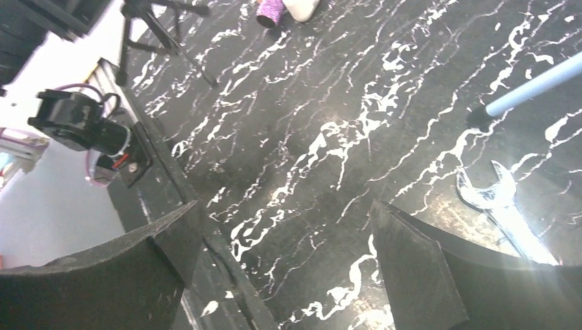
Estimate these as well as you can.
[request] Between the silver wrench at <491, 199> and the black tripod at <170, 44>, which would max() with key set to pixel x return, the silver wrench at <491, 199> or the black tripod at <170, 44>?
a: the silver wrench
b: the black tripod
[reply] a
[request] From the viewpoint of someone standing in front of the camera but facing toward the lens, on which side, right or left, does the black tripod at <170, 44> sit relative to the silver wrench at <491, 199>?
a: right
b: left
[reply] a
